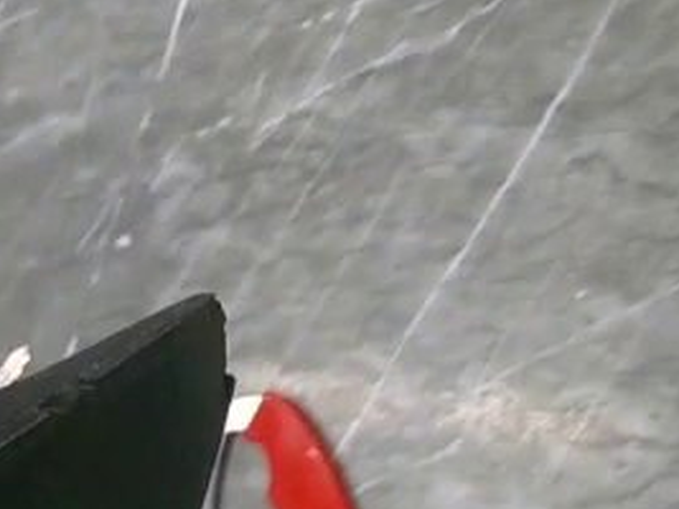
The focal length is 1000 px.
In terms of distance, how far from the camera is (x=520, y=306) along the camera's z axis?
36.2 centimetres

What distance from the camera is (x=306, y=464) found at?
14.78 inches

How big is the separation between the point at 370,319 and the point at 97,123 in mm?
174

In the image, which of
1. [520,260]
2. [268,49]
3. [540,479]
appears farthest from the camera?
[268,49]

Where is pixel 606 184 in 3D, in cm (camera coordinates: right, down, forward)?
(9.9, -2.6, 36.1)

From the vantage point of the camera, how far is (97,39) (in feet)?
1.640

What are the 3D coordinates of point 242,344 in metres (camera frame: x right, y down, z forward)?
(-0.036, 0.035, 0.410)

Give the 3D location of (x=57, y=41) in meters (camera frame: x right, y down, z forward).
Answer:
(-0.133, -0.103, 0.510)

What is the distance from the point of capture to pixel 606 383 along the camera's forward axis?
13.34 inches

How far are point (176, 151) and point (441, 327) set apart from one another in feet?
0.501

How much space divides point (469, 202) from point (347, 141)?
6.3 centimetres

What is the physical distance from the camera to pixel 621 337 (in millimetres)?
341

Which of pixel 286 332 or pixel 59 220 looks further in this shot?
pixel 59 220

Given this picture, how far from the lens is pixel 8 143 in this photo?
50.2 centimetres

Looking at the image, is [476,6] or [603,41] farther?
[476,6]

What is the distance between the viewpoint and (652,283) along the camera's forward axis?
1.121 feet

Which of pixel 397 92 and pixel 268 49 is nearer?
pixel 397 92

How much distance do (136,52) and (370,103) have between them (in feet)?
0.423

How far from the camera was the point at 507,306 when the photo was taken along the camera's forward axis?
1.194 feet

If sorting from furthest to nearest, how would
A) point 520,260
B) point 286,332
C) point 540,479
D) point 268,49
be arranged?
point 268,49, point 286,332, point 520,260, point 540,479

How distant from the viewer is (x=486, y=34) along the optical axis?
40.4 cm

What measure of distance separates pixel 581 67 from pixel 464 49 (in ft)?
0.169

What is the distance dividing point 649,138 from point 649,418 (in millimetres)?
104
